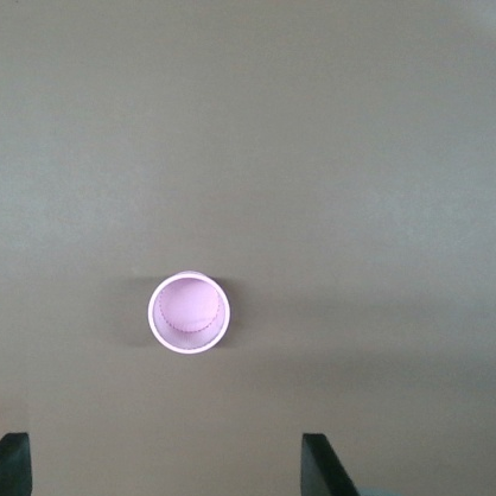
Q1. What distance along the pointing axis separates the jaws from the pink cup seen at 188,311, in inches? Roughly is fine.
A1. 17

